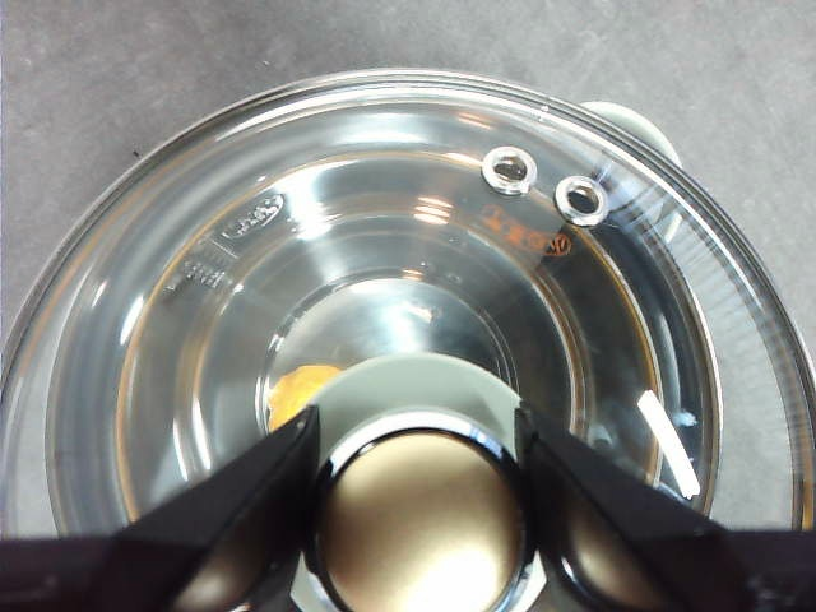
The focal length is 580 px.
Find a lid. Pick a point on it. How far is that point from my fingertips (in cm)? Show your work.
Where the fingertips would meet: pixel (417, 423), depth: about 13.3 cm
Lid: pixel (148, 325), depth: about 17.9 cm
Ahead = object depth - fingertip depth = 17.9 - 13.3 = 4.6 cm
Right of the fingertips: about -8.3 cm
Down from the fingertips: about -2.1 cm
Total distance = sqrt(ahead^2 + right^2 + down^2) = sqrt(4.6^2 + (-8.3)^2 + (-2.1)^2) = 9.7 cm
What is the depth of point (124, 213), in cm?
16.8
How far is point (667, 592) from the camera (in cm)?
6.6
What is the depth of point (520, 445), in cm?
11.8
